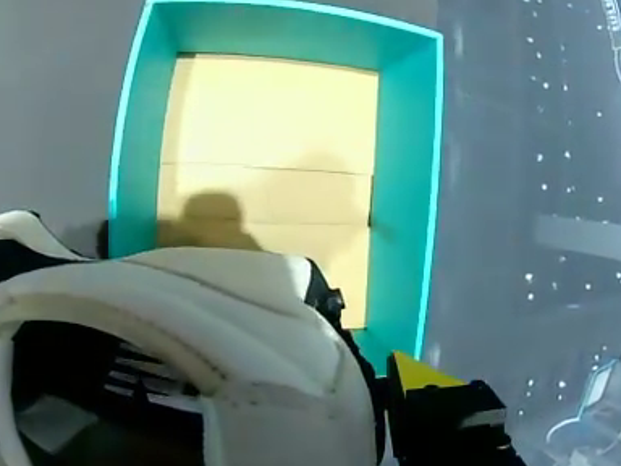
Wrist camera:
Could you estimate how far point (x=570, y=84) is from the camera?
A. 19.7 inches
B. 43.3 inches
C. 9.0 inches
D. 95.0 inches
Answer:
A
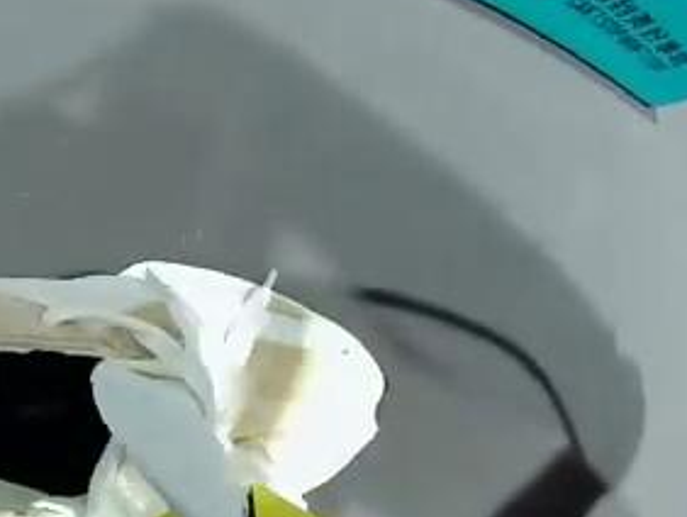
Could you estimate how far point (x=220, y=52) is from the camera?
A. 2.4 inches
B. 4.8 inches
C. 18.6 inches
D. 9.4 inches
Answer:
D
